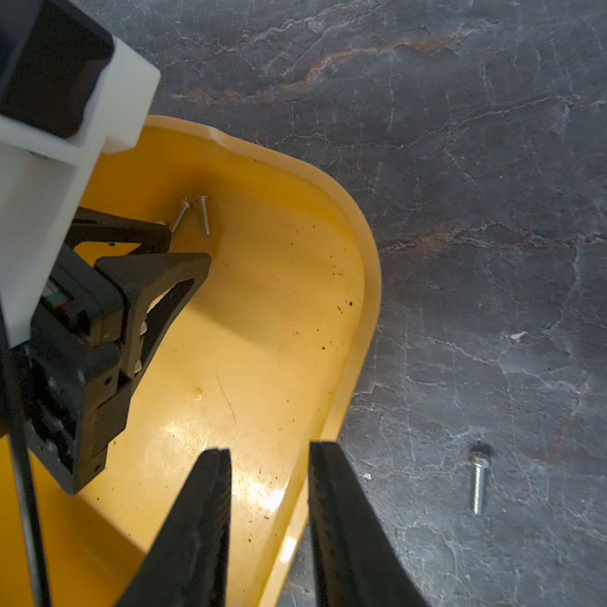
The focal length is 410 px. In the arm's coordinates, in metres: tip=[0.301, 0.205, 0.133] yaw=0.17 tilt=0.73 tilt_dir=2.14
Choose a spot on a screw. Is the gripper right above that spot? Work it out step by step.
Screw: pixel (481, 460)
Where the gripper would land: (327, 424)
Gap right in the image ≈ 0.057 m
Gap up in the image ≈ -0.021 m
Image right, in the arm's axes = (cos(yaw), sin(yaw)) = (cos(0.17), sin(0.17)) = (0.986, 0.169)
Image up, in the arm's axes = (-sin(yaw), cos(yaw)) = (-0.169, 0.986)
Move = gap right × image right + gap up × image up = 0.057 × (0.986, 0.169) + (-0.021) × (-0.169, 0.986) = (0.060, -0.011) m
Target = tip + move = (0.301, 0.205) + (0.060, -0.011) = (0.361, 0.194) m
Distance to move = √(0.060² + (-0.011)²) = 0.061 m
Lined up (within 0.02 m)? 0.061 ≥ 0.02, so no
